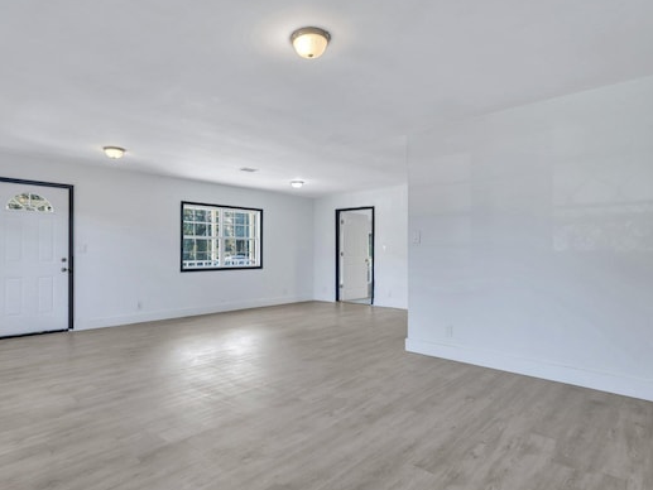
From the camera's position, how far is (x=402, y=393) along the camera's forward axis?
314cm

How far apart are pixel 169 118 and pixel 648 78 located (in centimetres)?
409

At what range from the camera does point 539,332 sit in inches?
142

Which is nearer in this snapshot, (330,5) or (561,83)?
(330,5)

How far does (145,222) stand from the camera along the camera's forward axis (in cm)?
622

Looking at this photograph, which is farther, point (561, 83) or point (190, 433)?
point (561, 83)

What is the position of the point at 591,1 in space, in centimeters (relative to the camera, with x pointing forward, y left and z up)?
(218, -142, 131)

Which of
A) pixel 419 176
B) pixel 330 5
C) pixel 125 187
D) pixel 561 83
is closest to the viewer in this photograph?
pixel 330 5

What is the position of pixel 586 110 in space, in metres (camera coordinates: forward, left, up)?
(3.44, -2.21, 1.14)

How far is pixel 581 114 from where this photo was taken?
3460 mm

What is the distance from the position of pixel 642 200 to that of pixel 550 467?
2.31m

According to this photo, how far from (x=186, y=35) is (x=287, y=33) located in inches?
24.6

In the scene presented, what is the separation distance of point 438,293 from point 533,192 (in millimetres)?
1345

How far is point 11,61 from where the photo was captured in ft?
8.31

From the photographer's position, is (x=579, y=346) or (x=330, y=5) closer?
(x=330, y=5)

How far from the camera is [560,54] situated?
108 inches

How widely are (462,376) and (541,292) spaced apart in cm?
105

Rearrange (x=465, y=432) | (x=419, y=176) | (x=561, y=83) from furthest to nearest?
(x=419, y=176), (x=561, y=83), (x=465, y=432)

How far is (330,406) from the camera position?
9.37 feet

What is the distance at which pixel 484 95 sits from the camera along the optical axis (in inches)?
134

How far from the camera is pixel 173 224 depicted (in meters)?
6.59

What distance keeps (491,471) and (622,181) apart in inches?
103

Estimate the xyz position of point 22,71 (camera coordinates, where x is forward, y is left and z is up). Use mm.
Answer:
(2672, 2225, 1267)
